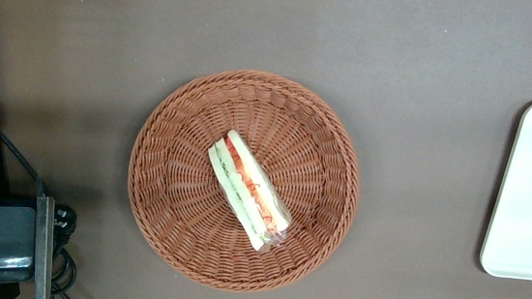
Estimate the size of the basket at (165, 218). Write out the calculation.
True size ≈ 29.1 cm
Opposite edges: (128, 180), (359, 180)
Size in pixels = 359 − 128 = 231 px
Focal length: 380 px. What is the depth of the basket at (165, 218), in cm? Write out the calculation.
Depth = focal length × true size ÷ size in pixels = 380 × 29.1 ÷ 231 = 47.9 cm
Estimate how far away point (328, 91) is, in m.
0.496
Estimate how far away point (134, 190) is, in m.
0.474
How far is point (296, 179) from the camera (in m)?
0.514
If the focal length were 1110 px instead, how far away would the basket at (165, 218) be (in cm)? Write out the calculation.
Depth = focal length × true size ÷ size in pixels = 1110 × 29.1 ÷ 231 = 139.8 cm
